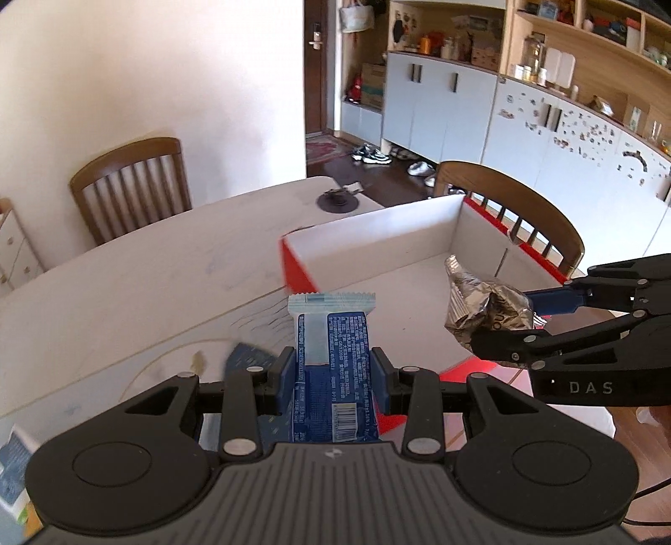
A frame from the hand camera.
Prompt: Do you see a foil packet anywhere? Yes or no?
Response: yes

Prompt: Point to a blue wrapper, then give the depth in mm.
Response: 334,369, 139 millimetres

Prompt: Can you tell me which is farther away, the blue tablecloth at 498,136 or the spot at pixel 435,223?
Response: No blue tablecloth in view, so I can't say.

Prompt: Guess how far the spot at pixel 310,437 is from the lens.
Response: From the lens, the spot at pixel 310,437 is about 120 millimetres away.

